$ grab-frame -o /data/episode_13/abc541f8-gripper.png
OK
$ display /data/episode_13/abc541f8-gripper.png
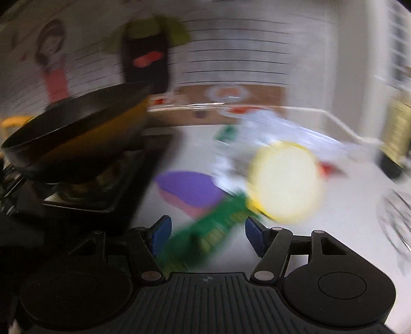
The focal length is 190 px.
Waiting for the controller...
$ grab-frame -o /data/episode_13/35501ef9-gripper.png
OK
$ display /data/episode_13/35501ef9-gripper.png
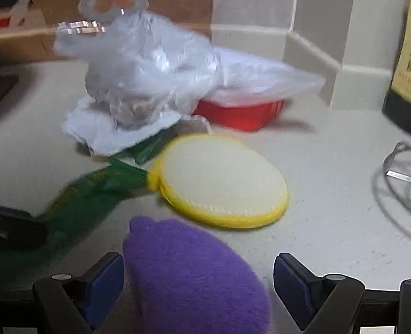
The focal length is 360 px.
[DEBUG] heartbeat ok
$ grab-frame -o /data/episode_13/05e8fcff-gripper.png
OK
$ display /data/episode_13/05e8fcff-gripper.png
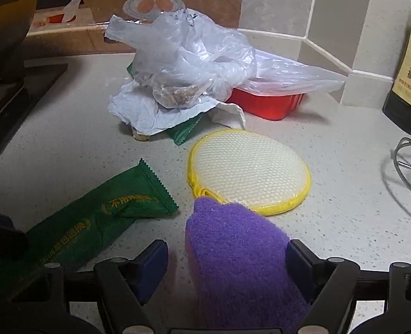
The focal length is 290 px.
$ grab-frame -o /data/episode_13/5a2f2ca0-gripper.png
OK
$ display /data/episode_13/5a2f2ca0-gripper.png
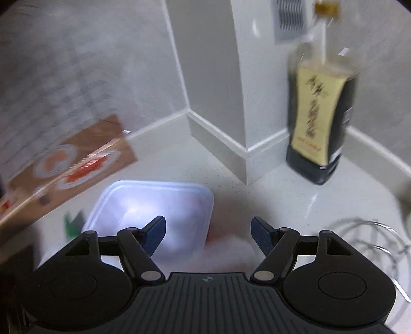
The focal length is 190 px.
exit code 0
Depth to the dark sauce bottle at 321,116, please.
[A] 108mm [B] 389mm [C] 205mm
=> [C]
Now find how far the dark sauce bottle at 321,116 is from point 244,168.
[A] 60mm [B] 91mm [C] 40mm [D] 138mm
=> [D]
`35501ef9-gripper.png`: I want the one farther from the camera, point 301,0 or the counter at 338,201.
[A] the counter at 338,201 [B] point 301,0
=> [B]
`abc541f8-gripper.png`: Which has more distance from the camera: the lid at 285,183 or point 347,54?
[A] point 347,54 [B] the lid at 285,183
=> [A]
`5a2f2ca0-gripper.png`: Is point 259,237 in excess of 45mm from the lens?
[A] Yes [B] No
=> [A]
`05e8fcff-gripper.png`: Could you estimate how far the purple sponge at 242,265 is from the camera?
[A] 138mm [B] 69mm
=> [A]
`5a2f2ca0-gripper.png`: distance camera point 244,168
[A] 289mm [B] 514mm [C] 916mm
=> [A]
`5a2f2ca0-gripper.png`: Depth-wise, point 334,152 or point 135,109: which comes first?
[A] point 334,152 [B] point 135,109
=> [A]
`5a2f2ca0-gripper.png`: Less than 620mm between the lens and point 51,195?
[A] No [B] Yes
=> [B]
